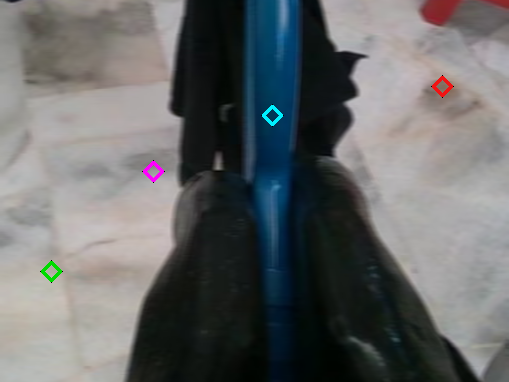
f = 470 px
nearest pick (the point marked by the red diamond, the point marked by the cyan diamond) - the point marked by the cyan diamond
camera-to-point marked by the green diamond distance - 82.8 cm
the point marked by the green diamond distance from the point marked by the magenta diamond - 25.5 cm
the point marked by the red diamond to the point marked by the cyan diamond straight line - 99.1 cm
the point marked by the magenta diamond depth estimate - 89.6 cm
